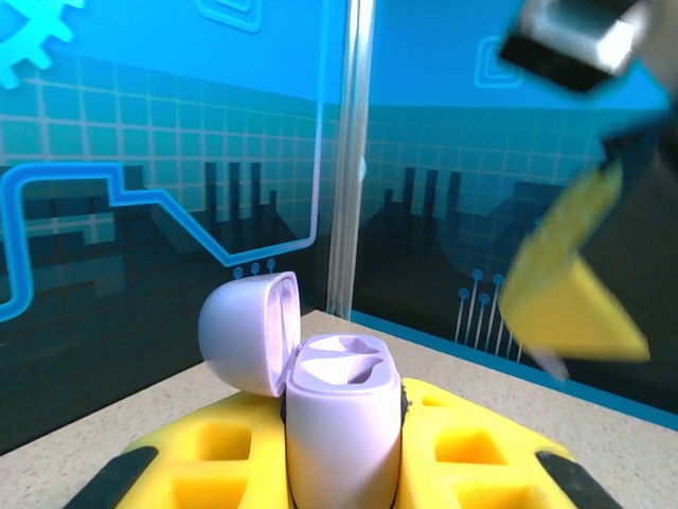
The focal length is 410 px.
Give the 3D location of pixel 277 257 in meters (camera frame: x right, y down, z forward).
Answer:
(-0.108, 0.006, 0.719)

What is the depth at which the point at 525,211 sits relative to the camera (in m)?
0.65

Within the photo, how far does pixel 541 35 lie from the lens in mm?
135

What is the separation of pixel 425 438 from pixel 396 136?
0.74 metres

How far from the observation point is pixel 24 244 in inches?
16.05

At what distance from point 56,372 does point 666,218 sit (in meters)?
0.55

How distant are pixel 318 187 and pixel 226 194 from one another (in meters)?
0.22

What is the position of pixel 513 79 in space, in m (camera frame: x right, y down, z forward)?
(0.269, -0.269, 0.630)

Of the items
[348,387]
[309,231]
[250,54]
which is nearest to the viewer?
[348,387]

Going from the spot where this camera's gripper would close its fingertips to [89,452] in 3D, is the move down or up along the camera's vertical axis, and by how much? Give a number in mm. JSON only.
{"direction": "down", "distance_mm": 175}

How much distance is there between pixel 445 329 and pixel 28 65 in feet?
2.29

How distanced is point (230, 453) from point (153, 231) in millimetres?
504

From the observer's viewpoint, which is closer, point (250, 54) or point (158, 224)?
point (158, 224)

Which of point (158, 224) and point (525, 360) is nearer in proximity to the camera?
point (158, 224)

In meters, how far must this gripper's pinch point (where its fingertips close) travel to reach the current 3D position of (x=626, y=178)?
0.11

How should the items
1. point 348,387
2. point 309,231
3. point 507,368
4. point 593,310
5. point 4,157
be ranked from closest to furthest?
point 348,387 → point 593,310 → point 4,157 → point 507,368 → point 309,231

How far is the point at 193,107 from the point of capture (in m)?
0.53

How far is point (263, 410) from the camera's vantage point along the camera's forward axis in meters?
0.07

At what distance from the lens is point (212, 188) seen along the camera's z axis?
581 mm

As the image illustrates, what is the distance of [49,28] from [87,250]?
22.3 cm

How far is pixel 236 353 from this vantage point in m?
0.07

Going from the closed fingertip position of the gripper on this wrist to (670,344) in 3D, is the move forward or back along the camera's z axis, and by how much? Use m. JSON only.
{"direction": "forward", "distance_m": 0.029}

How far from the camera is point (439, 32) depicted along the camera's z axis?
2.235 ft

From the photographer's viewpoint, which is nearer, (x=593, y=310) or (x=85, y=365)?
(x=593, y=310)

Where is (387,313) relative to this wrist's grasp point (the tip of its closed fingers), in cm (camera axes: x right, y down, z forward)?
(9.6, 8.6, 74.4)

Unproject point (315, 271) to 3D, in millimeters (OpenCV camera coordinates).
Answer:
(-47, 36, 818)

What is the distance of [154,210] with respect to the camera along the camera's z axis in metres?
0.52
